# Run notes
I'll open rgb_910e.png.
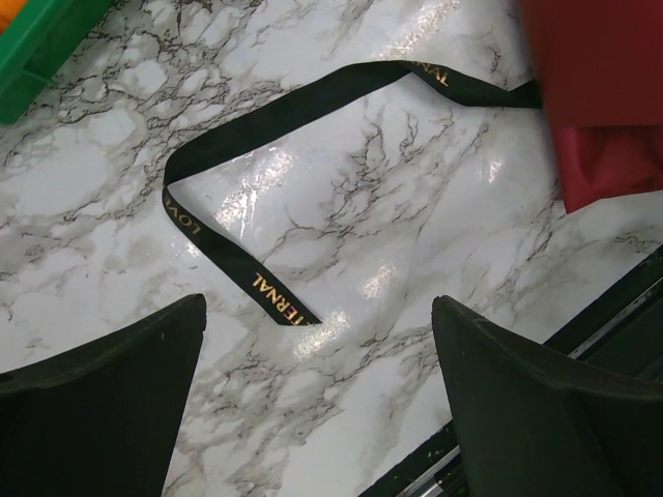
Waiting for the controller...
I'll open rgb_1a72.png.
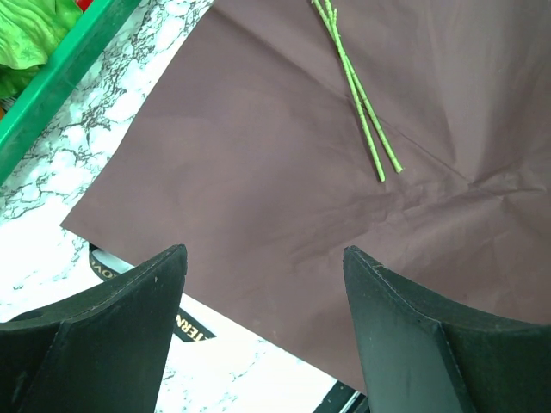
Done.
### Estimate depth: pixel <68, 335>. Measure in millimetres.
66 millimeters

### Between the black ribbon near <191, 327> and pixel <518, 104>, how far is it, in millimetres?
460 millimeters

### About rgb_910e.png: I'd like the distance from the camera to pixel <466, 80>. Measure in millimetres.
285 millimeters

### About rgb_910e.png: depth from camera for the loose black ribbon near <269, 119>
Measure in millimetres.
294 millimeters

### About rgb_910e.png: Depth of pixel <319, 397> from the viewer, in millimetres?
333 millimeters

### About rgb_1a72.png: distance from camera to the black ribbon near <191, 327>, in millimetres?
354 millimeters

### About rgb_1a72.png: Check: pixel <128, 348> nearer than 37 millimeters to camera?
No

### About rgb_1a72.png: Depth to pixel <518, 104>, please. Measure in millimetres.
403 millimeters

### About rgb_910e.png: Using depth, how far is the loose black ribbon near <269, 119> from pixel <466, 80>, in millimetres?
143 millimeters

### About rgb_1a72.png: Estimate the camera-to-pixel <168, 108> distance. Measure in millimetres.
348 millimeters

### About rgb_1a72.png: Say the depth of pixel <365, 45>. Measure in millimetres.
375 millimeters

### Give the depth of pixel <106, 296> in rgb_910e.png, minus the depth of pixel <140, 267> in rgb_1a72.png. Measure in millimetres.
192 millimeters

